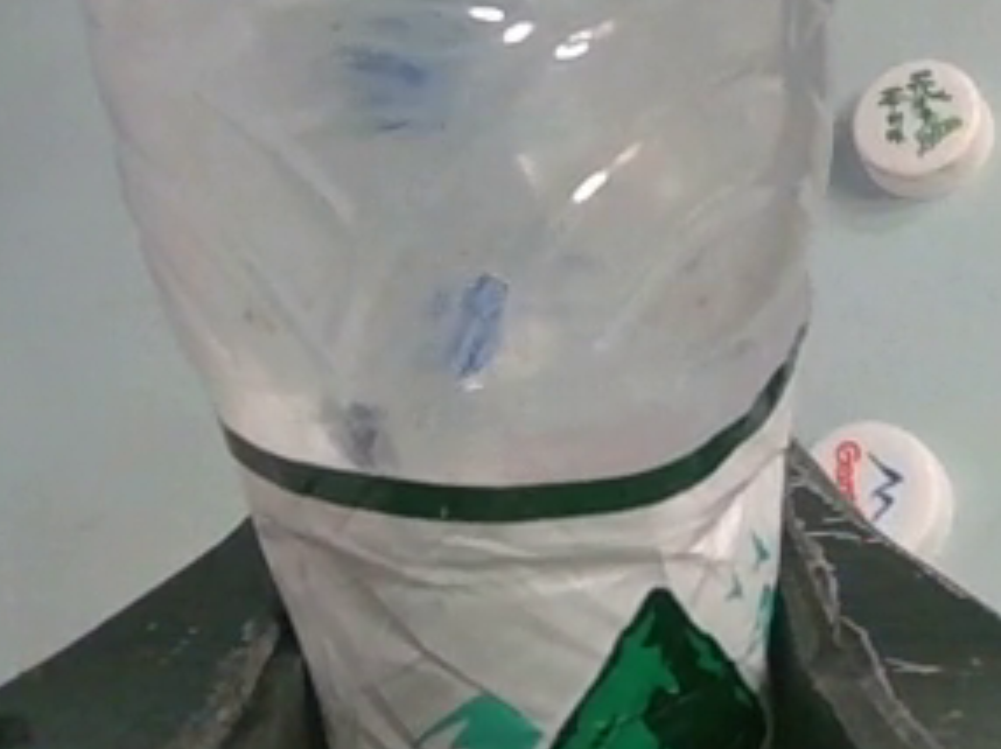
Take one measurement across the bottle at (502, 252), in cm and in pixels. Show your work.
Physical size ≈ 3.9 cm
Endpoints: (147, 256), (801, 249)
Apparent size = √((801 - 147)² + (256 - 249)²) = 654 px
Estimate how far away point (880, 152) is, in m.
0.335
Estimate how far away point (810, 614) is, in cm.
9.3
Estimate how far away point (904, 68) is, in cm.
34.0
